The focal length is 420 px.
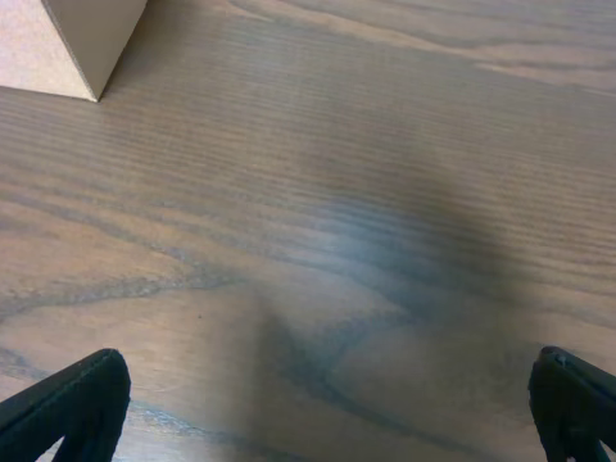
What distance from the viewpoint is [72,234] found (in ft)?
0.645

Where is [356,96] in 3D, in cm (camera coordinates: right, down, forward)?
(2.9, -8.0, 24.8)

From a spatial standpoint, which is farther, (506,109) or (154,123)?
(506,109)

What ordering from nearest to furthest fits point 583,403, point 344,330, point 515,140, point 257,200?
point 583,403
point 344,330
point 257,200
point 515,140

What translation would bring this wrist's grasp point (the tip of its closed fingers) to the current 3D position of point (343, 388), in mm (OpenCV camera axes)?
(11, 31, 79)

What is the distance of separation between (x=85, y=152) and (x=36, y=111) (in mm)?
40

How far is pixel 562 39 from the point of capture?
11.40 inches

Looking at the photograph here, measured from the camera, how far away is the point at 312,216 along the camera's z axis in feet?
0.687

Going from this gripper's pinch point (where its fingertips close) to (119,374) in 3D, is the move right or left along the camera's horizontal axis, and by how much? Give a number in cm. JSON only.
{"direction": "left", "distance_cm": 4.7}

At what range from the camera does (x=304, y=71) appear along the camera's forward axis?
255 mm

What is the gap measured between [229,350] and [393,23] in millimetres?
239

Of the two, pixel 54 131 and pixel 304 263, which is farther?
pixel 54 131

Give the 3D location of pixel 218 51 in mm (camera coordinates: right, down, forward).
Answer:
(-55, -110, 258)

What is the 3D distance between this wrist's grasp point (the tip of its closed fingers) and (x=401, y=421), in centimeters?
9.3

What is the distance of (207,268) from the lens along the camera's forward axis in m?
0.193

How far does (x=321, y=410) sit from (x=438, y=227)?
4.14 inches

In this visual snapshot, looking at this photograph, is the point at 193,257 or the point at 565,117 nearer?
the point at 193,257

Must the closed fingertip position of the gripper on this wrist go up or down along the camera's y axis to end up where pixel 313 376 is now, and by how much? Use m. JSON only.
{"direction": "down", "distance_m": 0.027}

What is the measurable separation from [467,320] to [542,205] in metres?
0.083

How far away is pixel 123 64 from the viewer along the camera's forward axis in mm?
247

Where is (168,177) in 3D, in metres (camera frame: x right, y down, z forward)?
(-0.070, -0.027, 0.214)

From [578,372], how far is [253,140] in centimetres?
18.8

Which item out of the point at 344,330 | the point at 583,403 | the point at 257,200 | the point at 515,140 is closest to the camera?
the point at 583,403

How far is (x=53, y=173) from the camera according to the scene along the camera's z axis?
8.29 inches

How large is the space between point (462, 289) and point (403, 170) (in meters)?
0.071

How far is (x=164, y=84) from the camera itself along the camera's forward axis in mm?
242

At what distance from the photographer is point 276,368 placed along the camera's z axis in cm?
17.6
